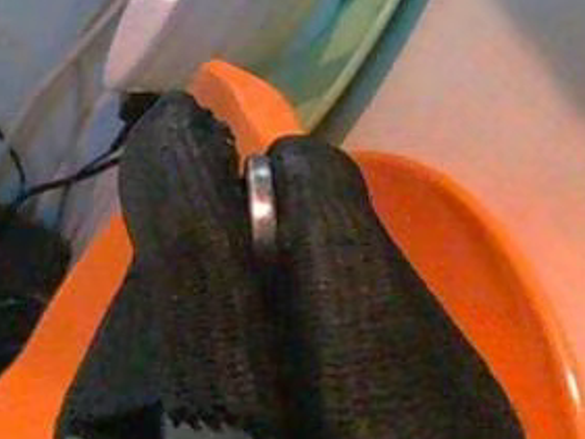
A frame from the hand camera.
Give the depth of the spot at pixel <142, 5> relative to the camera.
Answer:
approx. 0.377 meters
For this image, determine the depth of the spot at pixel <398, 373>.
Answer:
approx. 0.065 meters
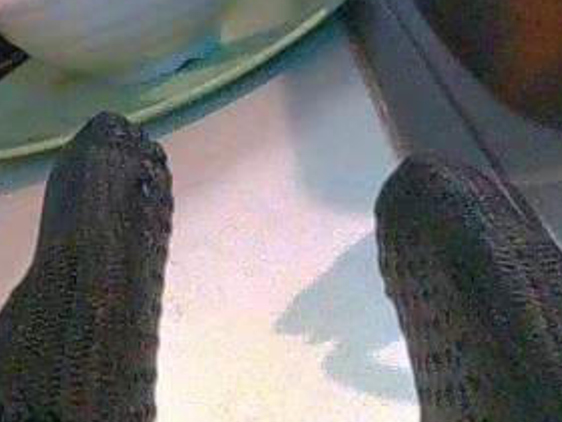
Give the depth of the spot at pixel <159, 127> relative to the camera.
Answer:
approx. 0.342 meters
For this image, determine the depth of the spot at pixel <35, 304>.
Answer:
approx. 0.067 meters
